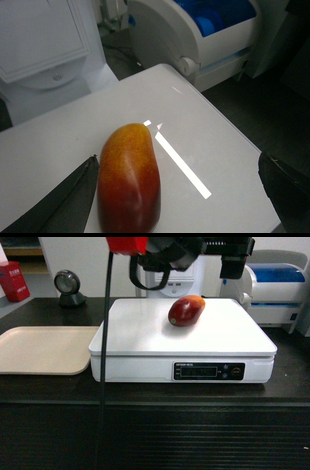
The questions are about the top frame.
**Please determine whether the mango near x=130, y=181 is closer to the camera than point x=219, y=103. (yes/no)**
Yes

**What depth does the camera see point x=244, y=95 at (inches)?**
About 16.7 inches

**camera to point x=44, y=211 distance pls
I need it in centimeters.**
About 6.6 centimeters

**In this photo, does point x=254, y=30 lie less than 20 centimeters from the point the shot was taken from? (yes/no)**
No

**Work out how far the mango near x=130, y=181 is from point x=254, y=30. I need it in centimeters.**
About 33.7 centimeters

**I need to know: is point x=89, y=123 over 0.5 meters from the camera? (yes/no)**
No

